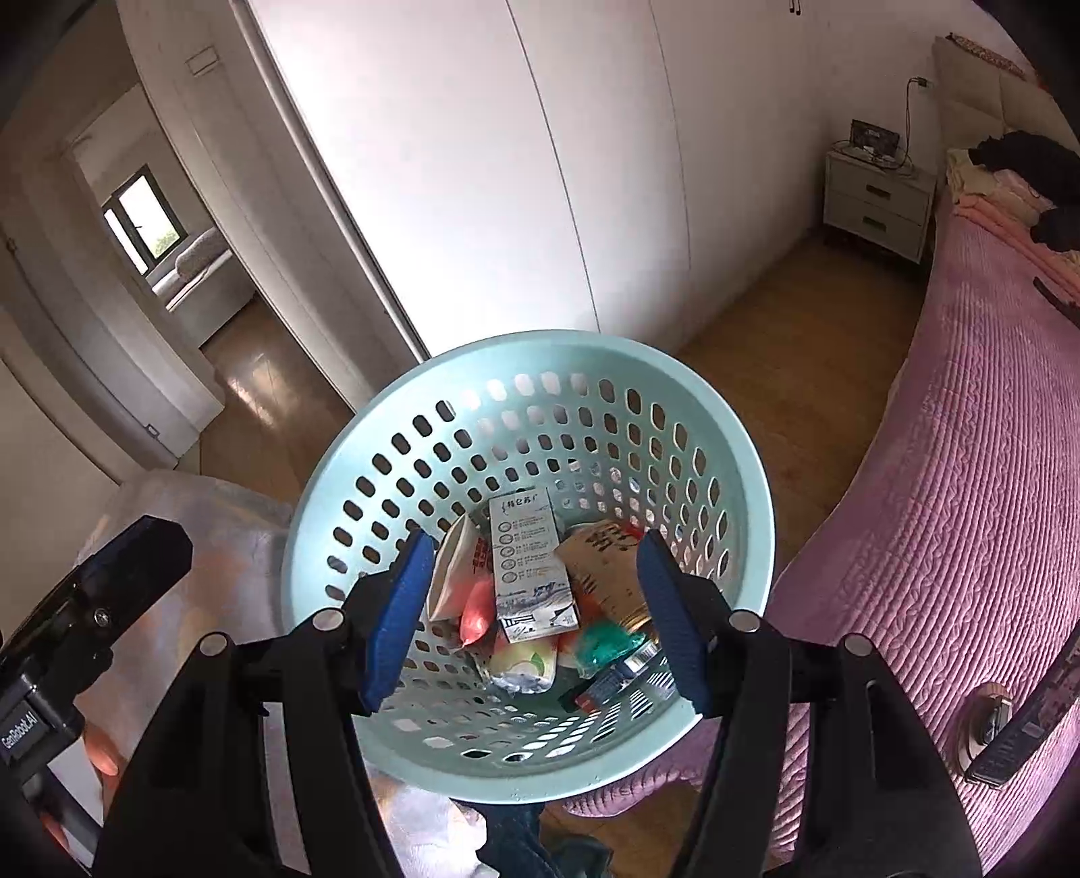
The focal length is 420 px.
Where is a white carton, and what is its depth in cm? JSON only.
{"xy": [534, 602], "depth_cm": 26.2}
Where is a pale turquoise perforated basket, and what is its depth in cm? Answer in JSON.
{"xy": [605, 422], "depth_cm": 29.3}
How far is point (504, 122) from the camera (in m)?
0.497
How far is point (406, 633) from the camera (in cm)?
8.6
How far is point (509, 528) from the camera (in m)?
0.331
